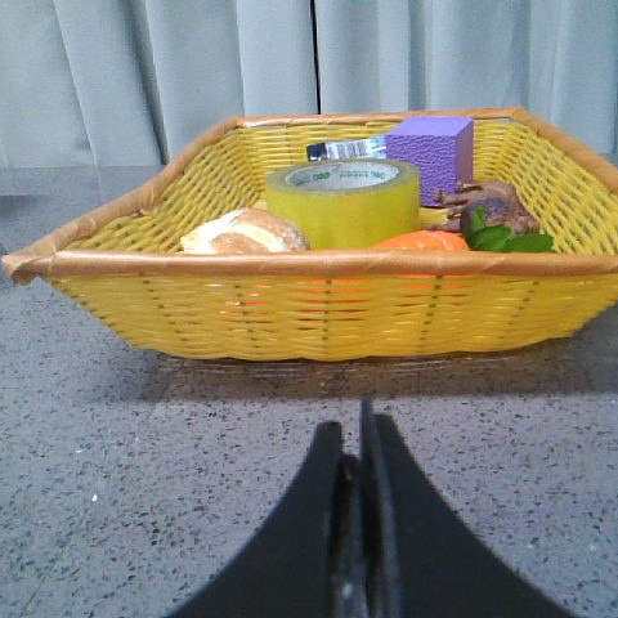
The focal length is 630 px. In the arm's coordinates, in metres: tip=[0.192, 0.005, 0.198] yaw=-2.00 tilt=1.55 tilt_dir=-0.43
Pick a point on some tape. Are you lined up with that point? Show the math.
Tape: at (343, 201)
Where the gripper would land if lowered vertically: below the picture
Error right in the picture ≈ -0.008 m
Error up in the picture ≈ 0.301 m
Picture right, in the arm's axes = (cos(yaw), sin(yaw)) = (cos(-2.00), sin(-2.00)) = (-0.416, -0.909)
Picture up, in the arm's axes = (-sin(yaw), cos(yaw)) = (0.909, -0.416)
Move = error right × picture right + error up × picture up = -0.008 × (-0.416, -0.909) + 0.301 × (0.909, -0.416) = (0.277, -0.118) m
New position = tip + move = (0.192, 0.005) + (0.277, -0.118) = (0.469, -0.113) m
Distance to move = √(0.277² + (-0.118)²) = 0.301 m
Lined up (within 0.02 m)? 0.301 ≥ 0.02, so no
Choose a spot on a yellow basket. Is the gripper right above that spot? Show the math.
Yellow basket: at (349, 316)
Where the gripper would land if lowered vertically: below the picture
Error right in the picture ≈ -0.005 m
Error up in the picture ≈ 0.155 m
Picture right, in the arm's axes = (cos(yaw), sin(yaw)) = (cos(-2.00), sin(-2.00)) = (-0.416, -0.909)
Picture up, in the arm's axes = (-sin(yaw), cos(yaw)) = (0.909, -0.416)
Move = error right × picture right + error up × picture up = -0.005 × (-0.416, -0.909) + 0.155 × (0.909, -0.416) = (0.143, -0.060) m
New position = tip + move = (0.192, 0.005) + (0.143, -0.060) = (0.335, -0.055) m
Distance to move = √(0.143² + (-0.060)²) = 0.155 m
Lined up (within 0.02 m)? 0.155 ≥ 0.02, so no
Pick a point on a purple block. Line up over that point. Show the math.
Purple block: at (433, 147)
Where the gripper would land if lowered vertically: below the picture
Error right in the picture ≈ 0.063 m
Error up in the picture ≈ 0.419 m
Picture right, in the arm's axes = (cos(yaw), sin(yaw)) = (cos(-2.00), sin(-2.00)) = (-0.416, -0.909)
Picture up, in the arm's axes = (-sin(yaw), cos(yaw)) = (0.909, -0.416)
Move = error right × picture right + error up × picture up = 0.063 × (-0.416, -0.909) + 0.419 × (0.909, -0.416) = (0.355, -0.232) m
New position = tip + move = (0.192, 0.005) + (0.355, -0.232) = (0.547, -0.227) m
Distance to move = √(0.355² + (-0.232)²) = 0.424 m
Already lined up (within 0.02 m)? 0.424 ≥ 0.02, so no
